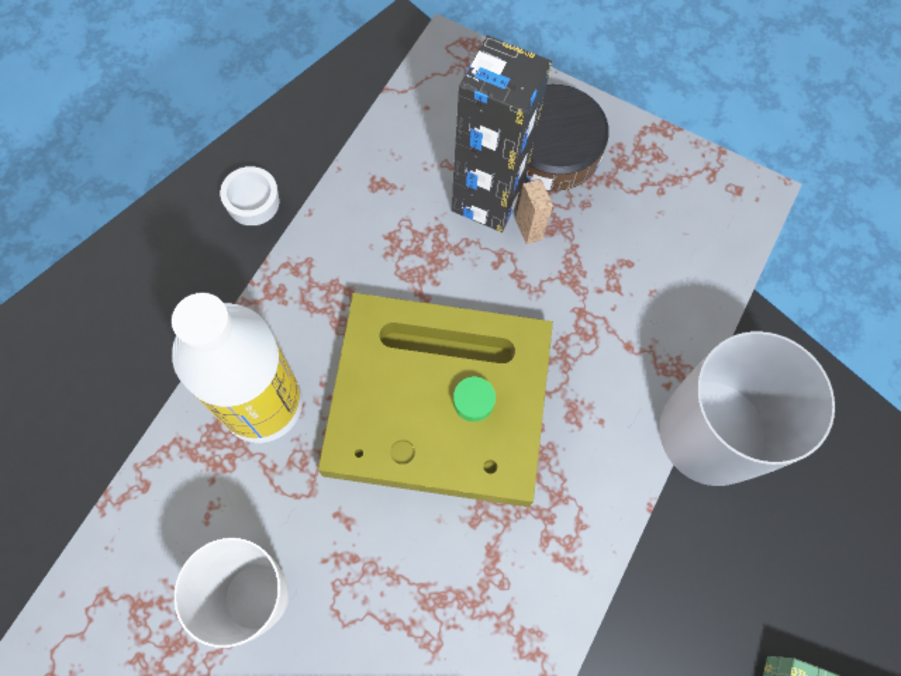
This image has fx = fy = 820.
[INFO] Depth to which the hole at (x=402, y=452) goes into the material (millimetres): 5
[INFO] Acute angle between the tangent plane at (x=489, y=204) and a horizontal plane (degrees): 90
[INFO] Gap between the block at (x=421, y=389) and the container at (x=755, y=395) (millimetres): 89
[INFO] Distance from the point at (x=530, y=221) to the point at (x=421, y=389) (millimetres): 156
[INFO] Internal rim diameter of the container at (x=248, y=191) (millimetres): 35
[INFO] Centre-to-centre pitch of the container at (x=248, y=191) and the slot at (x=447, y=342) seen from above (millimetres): 205
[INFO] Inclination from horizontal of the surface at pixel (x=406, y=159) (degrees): 0
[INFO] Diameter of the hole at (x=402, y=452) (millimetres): 17
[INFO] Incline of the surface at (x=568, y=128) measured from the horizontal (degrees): 0
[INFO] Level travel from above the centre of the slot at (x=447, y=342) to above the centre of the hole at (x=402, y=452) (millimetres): 88
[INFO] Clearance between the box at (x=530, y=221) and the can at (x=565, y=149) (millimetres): 23
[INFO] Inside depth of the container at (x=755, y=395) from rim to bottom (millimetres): 100
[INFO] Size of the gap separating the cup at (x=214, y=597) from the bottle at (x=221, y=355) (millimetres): 78
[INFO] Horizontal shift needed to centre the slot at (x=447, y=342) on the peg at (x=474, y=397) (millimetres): 49
